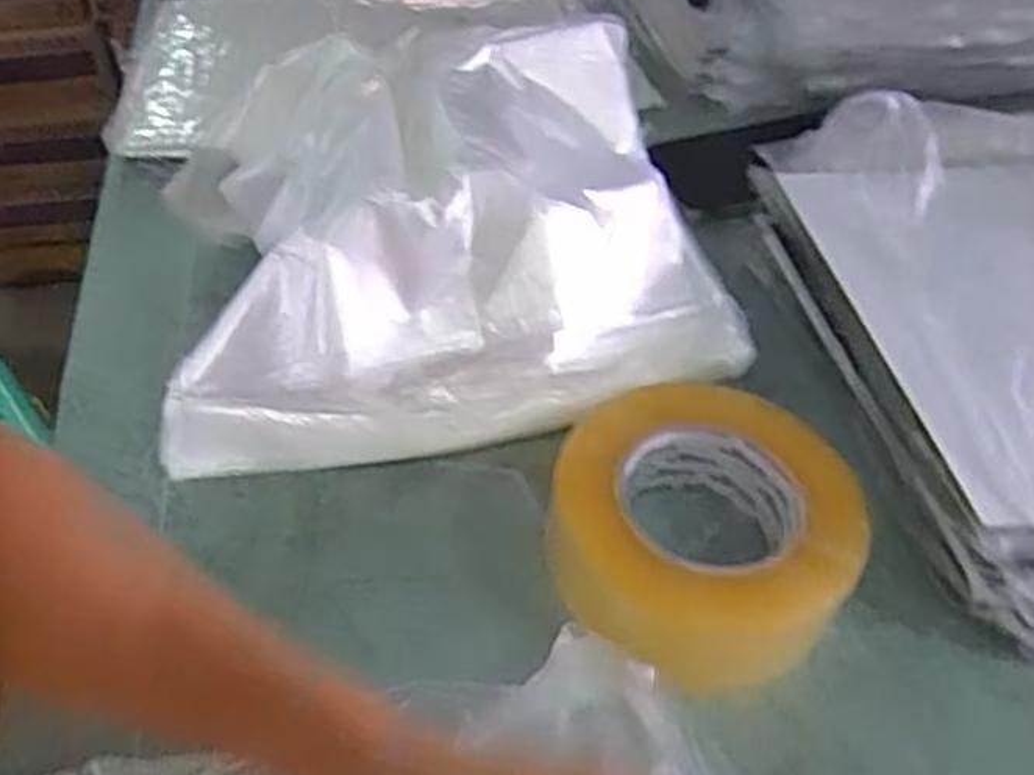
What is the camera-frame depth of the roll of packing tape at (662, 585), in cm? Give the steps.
Opposite edges: (545, 538), (871, 538)
Physical span parallel to the image plane ≈ 14.8 cm
Span in the image = 871 - 545 = 326 px
Focal length ≈ 1010 px
Depth = focal length · physical span / span in the image = 1010 · 14.8 / 326 = 45.9 cm
